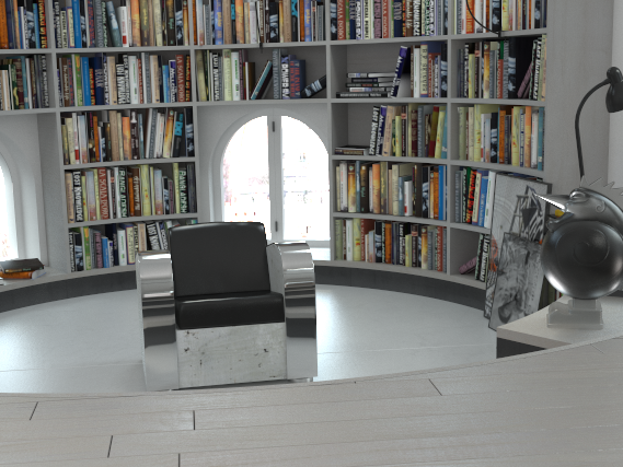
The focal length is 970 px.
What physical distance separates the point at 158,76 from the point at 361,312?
2.17 metres

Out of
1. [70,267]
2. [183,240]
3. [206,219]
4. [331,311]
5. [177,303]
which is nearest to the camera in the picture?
[177,303]

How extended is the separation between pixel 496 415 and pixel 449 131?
3.91 metres

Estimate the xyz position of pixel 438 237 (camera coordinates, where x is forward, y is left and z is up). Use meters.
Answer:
(6.25, -0.81, -0.03)

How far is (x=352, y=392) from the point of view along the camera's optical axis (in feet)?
8.06

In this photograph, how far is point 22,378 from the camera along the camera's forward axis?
481 cm

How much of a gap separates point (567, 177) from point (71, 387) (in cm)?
279

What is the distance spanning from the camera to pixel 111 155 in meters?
6.55

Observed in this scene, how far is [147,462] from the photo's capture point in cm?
204

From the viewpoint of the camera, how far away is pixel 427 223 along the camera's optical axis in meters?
6.26

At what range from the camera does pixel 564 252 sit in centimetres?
354

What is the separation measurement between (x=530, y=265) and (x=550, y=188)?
16.5 inches

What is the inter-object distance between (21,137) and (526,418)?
5.04 metres

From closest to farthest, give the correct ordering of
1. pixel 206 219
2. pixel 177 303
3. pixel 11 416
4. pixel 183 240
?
1. pixel 11 416
2. pixel 177 303
3. pixel 183 240
4. pixel 206 219

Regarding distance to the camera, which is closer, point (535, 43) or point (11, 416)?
point (11, 416)

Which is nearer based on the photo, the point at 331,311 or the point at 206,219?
the point at 331,311

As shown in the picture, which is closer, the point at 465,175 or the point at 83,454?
the point at 83,454

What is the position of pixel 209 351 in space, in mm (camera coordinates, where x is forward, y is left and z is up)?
(4523, 478, -554)

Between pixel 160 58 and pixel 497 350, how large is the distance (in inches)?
149

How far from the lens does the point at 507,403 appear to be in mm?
2357

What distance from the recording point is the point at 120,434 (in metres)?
2.20

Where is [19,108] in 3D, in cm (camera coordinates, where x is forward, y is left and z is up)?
(620, 189, 81)

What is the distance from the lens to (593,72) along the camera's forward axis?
5158 mm
